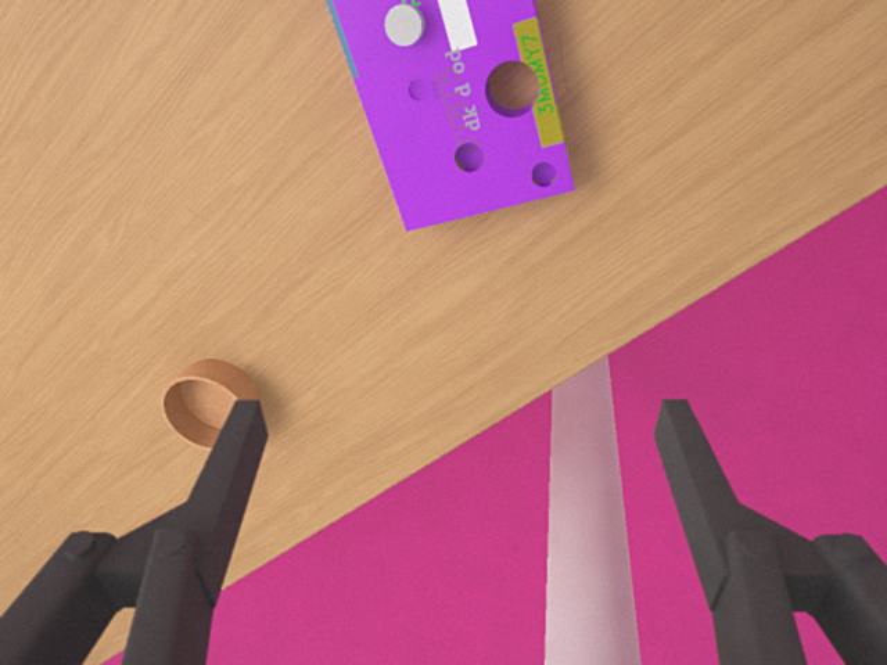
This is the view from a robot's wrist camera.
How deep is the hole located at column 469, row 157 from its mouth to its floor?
Around 0.009 metres.
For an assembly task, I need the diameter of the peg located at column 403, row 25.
Around 0.019 metres.
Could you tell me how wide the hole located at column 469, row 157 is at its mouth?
Around 0.017 metres.
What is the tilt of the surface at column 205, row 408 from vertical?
Around 90 degrees.
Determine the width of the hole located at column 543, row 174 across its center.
Around 0.014 metres.
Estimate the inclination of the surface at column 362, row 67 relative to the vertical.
Around 90 degrees.
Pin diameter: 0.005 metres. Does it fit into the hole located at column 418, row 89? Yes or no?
Yes.
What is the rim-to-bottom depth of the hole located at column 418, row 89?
Around 0.003 metres.
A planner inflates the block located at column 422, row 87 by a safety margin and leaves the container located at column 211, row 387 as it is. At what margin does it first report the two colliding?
Around 0.181 metres.
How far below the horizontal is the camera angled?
Around 59 degrees.
